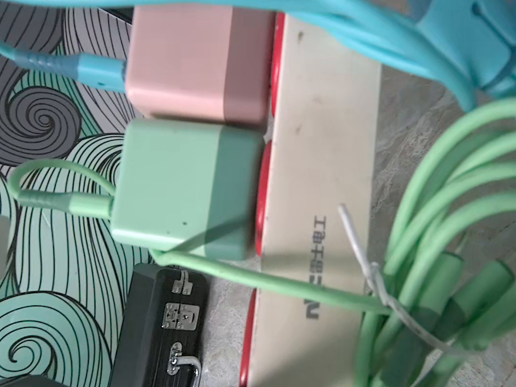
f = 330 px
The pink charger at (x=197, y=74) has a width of 3.9cm.
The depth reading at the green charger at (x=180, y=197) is 9.1cm.
